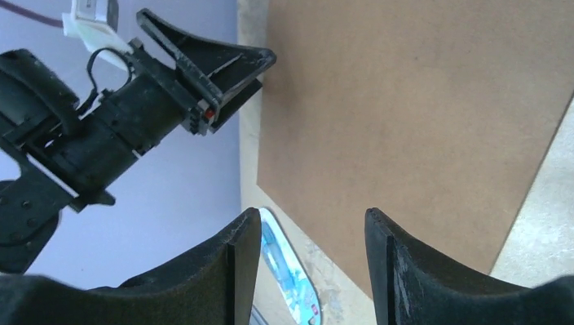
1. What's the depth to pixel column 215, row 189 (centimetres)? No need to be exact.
The camera is 56 centimetres from pixel column 215, row 189.
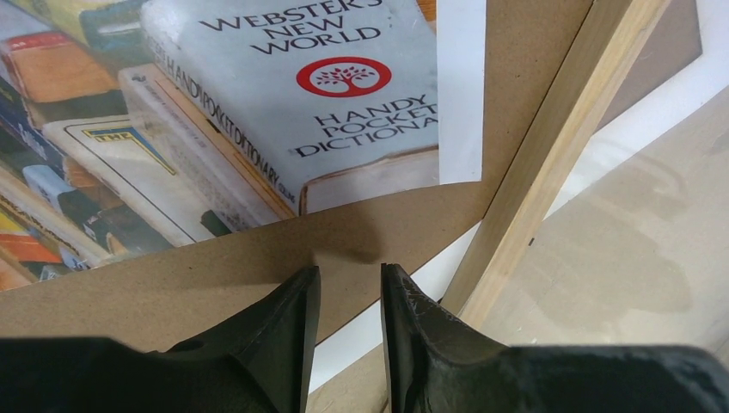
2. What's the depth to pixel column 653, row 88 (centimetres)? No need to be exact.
The camera is 16 centimetres from pixel column 653, row 88.
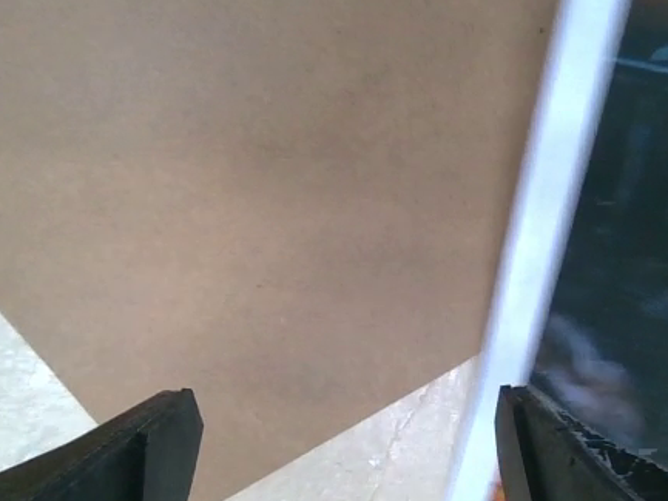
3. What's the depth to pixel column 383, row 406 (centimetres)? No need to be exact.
The camera is 26 centimetres from pixel column 383, row 406.
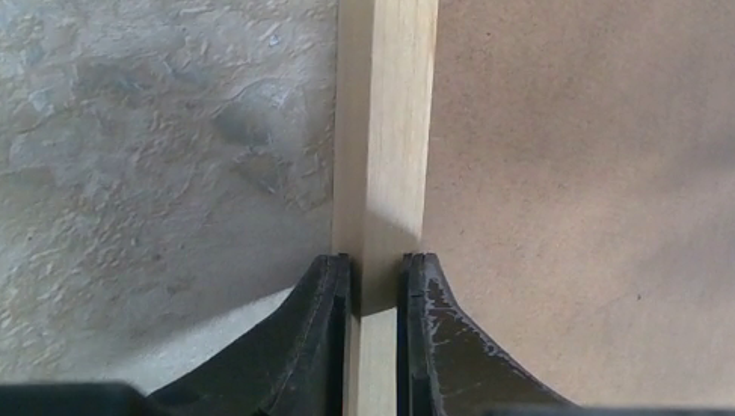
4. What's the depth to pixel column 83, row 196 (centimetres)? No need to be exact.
The camera is 12 centimetres from pixel column 83, row 196.
